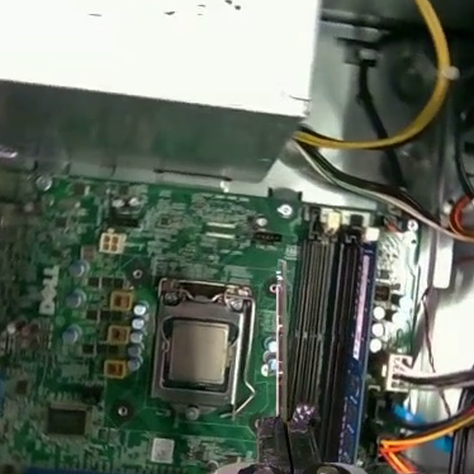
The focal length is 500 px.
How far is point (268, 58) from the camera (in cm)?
13.7
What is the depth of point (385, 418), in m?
0.26
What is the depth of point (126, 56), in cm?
13.5
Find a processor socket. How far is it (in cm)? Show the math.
Pixel: (203, 317)
Edge pixels: (196, 406), (208, 283)
Apparent size = sqrt((208 - 196)**2 + (406 - 283)**2) = 124 px
Actual size ~ 6.7 cm
Distance from the camera = focal length * actual size / apparent size = 500 * 6.7 / 124 = 27.0 cm
